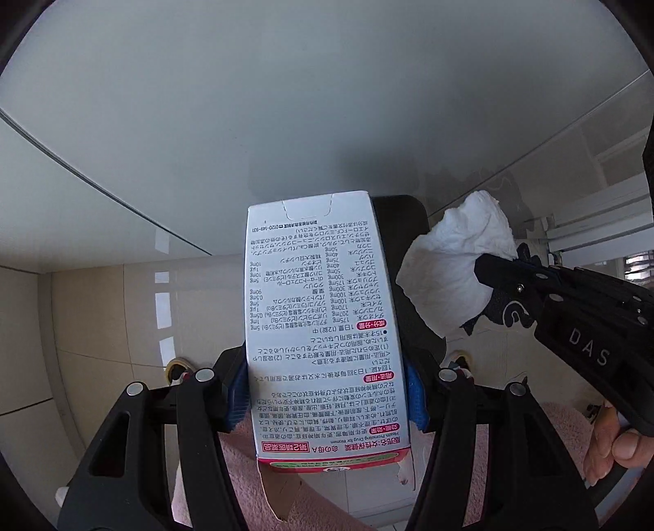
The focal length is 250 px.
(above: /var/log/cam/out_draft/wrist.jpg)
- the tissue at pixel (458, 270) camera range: 14.0 centimetres.
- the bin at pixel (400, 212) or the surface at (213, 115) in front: The surface at (213, 115).
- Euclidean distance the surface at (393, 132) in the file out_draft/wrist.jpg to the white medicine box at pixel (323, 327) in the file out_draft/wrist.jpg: 13.8 centimetres.
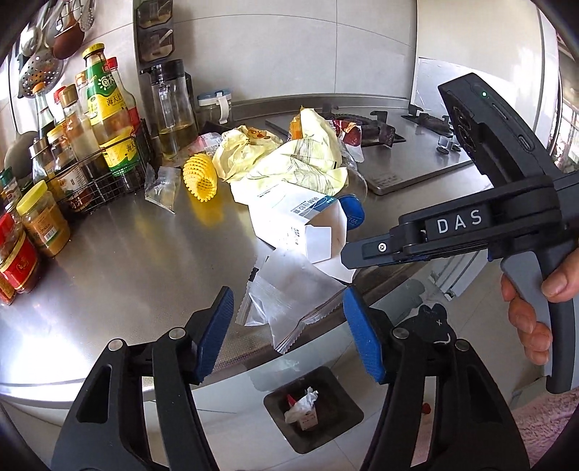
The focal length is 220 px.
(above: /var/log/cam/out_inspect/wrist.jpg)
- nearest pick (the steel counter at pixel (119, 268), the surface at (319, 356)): The steel counter at pixel (119, 268).
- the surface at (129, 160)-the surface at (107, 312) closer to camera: The surface at (107, 312).
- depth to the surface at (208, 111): 44.2 centimetres.
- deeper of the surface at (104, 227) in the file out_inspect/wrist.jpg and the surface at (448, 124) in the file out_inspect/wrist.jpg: The surface at (448, 124) in the file out_inspect/wrist.jpg.
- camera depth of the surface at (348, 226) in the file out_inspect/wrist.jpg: 20.2 centimetres.
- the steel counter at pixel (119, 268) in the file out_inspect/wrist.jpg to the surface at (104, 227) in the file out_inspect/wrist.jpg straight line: 11.1 centimetres.
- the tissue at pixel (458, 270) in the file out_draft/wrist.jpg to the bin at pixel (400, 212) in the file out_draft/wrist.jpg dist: 17.0 centimetres.
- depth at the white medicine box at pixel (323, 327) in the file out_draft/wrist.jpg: 8.6 centimetres.
